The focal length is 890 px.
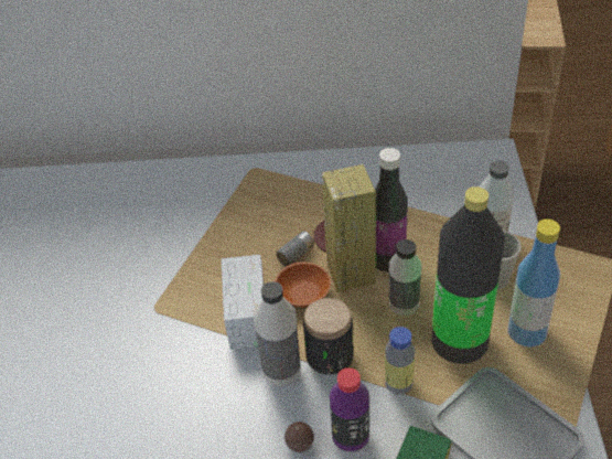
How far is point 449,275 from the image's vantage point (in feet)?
3.996

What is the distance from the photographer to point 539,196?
9.175 feet

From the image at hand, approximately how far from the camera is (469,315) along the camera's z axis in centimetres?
125.8

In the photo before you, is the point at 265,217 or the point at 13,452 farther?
the point at 265,217

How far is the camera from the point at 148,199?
1.640 metres

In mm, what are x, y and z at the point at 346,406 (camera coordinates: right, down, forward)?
(54, 235, 1178)

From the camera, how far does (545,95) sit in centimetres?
243.7

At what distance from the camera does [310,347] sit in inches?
51.38

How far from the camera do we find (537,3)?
7.689 ft

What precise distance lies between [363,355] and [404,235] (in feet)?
0.688

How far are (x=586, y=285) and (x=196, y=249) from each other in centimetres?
65.3

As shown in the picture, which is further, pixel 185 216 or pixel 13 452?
pixel 185 216

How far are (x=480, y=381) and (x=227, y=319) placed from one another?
0.387 m

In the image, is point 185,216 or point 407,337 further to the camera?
point 185,216

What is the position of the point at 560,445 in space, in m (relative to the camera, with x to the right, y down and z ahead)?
(0.355, 0.301, 1.234)

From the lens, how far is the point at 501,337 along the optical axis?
1.374 meters

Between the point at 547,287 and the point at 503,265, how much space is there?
0.442ft

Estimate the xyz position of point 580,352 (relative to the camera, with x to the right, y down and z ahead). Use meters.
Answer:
(0.417, 0.187, 1.345)

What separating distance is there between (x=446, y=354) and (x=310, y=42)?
0.631m

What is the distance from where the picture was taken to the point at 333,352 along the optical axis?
1.296 meters

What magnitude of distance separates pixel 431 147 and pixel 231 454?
0.734 meters
